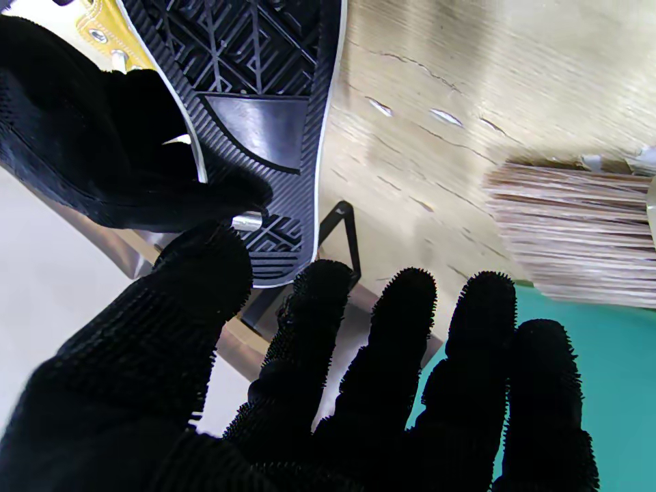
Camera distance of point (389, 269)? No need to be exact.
approx. 44 centimeters
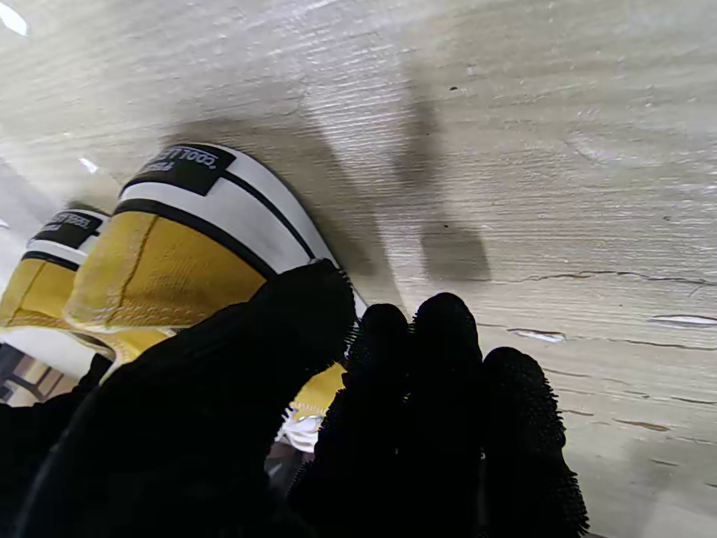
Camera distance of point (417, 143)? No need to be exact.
approx. 11 centimeters
